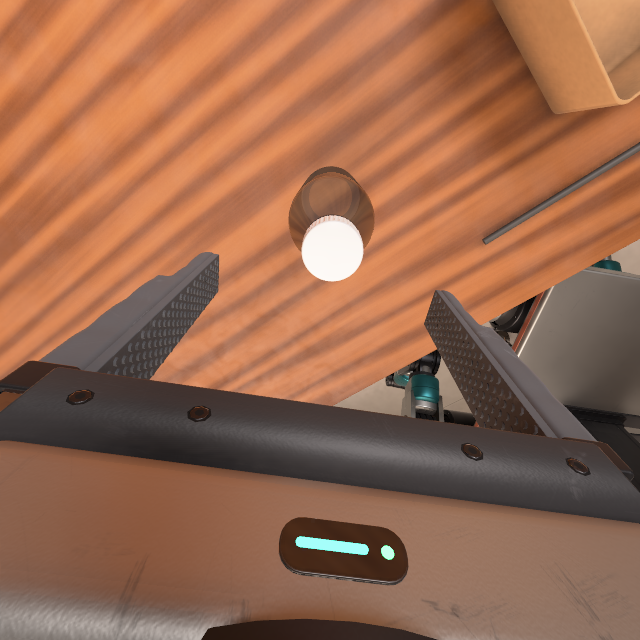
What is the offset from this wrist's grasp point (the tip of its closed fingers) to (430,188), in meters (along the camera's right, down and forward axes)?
(0.120, -0.129, 0.176)

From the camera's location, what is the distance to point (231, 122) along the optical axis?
35.9 cm

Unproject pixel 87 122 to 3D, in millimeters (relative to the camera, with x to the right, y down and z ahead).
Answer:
(-246, -209, 362)

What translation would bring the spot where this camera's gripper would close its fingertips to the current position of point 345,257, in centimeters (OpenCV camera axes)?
(1.0, -1.6, -2.1)

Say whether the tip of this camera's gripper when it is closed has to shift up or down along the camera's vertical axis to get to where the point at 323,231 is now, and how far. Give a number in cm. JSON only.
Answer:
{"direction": "up", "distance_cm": 2.9}

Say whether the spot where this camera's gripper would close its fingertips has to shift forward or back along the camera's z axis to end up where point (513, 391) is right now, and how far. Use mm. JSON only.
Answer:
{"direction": "back", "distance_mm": 89}

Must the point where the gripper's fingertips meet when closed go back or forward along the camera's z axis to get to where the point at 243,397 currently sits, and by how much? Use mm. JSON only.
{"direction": "back", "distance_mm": 130}

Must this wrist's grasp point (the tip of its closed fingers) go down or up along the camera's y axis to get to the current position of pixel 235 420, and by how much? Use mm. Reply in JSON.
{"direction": "down", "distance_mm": 39}

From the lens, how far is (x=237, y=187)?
0.388m

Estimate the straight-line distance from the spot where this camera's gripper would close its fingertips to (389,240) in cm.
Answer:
23.2

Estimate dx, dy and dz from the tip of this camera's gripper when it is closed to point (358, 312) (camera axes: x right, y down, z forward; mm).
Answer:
(48, 8, 247)

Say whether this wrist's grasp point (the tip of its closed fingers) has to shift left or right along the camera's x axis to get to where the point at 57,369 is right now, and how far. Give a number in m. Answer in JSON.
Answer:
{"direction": "left", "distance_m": 0.062}

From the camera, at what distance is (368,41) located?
326mm

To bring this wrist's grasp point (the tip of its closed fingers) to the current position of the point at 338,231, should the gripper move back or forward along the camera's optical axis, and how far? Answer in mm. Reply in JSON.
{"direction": "back", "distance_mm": 27}

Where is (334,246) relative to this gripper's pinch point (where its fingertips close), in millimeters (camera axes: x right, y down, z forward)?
(4, -22, -23)

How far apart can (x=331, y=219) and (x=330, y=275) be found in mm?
30

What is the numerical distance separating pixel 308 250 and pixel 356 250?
0.085 feet

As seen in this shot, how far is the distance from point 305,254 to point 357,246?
0.093 feet

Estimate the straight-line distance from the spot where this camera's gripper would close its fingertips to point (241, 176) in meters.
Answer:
0.243

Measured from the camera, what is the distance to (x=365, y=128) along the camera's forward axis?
0.359 metres
